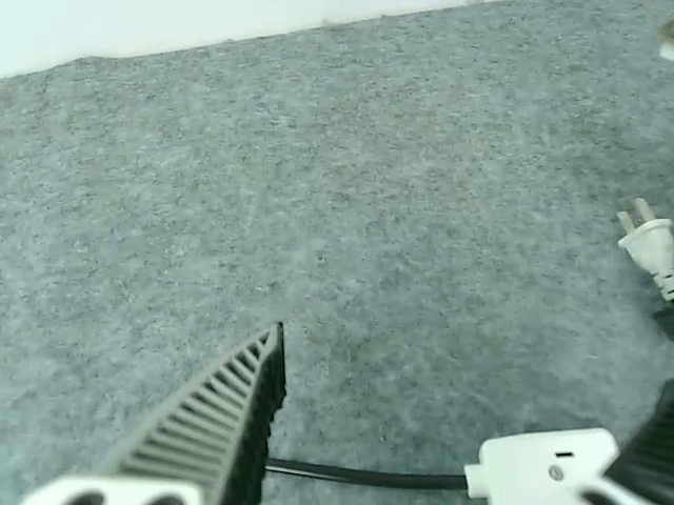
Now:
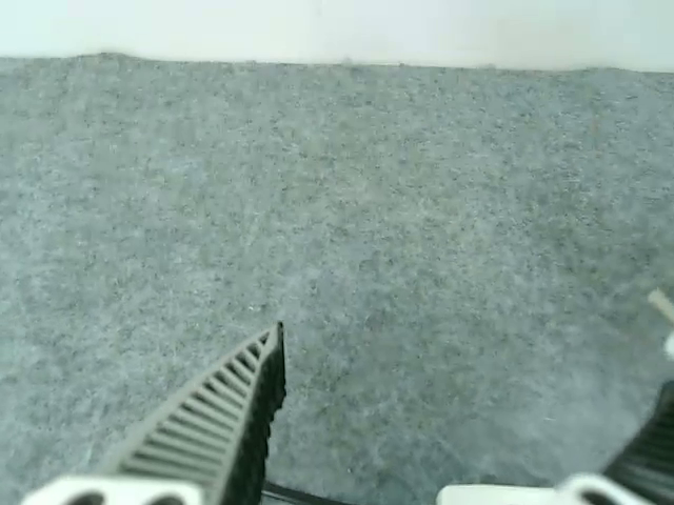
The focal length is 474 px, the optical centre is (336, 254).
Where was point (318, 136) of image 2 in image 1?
[306, 104]
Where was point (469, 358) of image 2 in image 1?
[494, 306]
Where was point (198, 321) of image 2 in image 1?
[208, 310]
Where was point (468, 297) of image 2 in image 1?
[485, 243]
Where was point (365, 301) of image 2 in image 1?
[377, 264]
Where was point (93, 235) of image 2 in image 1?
[92, 240]
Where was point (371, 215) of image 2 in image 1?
[371, 175]
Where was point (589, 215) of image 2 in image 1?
[606, 137]
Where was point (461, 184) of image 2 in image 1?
[463, 128]
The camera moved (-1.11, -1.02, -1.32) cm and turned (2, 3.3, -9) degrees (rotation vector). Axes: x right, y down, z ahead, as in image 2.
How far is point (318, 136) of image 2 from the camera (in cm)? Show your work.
Match in image 1: (306, 104)
Lens distortion: small
Without the rotation = (306, 104) rotated by (-2, -3.3, 9) degrees = (301, 116)
Disparity in y = 116 − 136 = -20 px
Pixels from centre = 116 − 254 = -138 px
Depth = (focal length × move down − pixels from centre × move ahead) ÷ disparity = (474 × (-1.02) − (-138) × (-1.32)) ÷ (-20) = (-483.48 − 182.16) ÷ (-20) = -665.64 ÷ (-20) = 33.3 cm
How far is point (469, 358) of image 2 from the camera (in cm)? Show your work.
Match in image 1: (494, 306)
Lens distortion: small
Without the rotation = (494, 306) rotated by (-2, -3.3, 9) degrees = (454, 343)
Disparity in x = 454 − 469 = -15 px
Pixels from centre = 454 − 336 = 118 px
Depth = (focal length × move right − pixels from centre × move ahead) ÷ disparity = (474 × (-1.11) − 118 × (-1.32)) ÷ (-15) = (-526.14 − (-155.76)) ÷ (-15) = -370.38 ÷ (-15) = 24.7 cm
